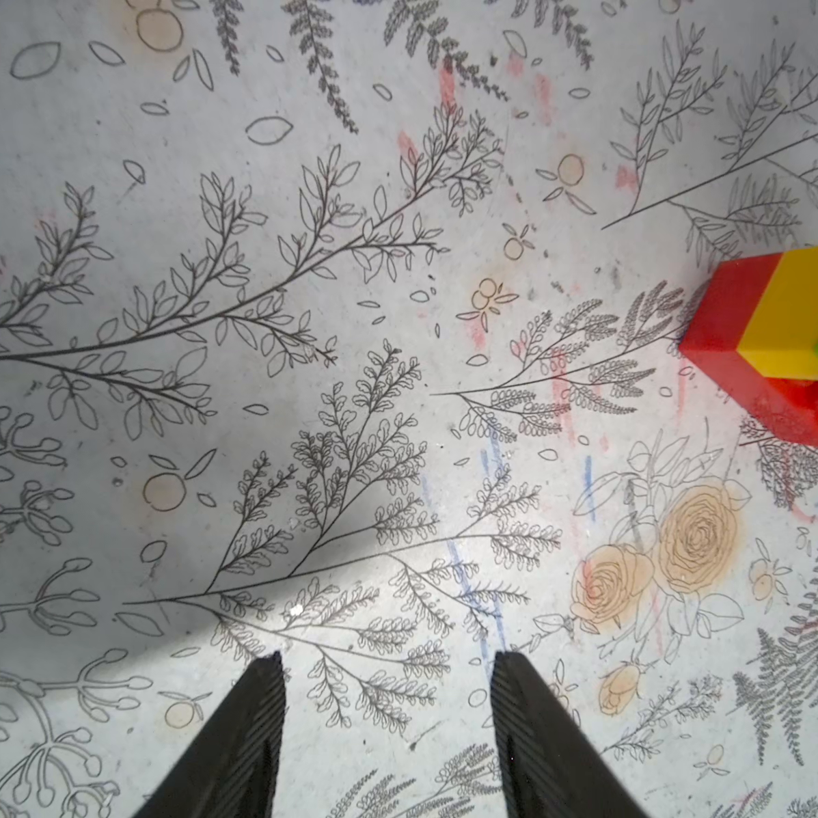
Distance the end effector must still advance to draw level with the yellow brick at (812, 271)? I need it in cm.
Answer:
6.5 cm
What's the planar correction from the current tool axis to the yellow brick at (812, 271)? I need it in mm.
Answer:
117 mm right, 64 mm up
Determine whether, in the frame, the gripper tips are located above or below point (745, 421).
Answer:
below
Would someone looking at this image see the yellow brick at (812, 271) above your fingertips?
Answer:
yes
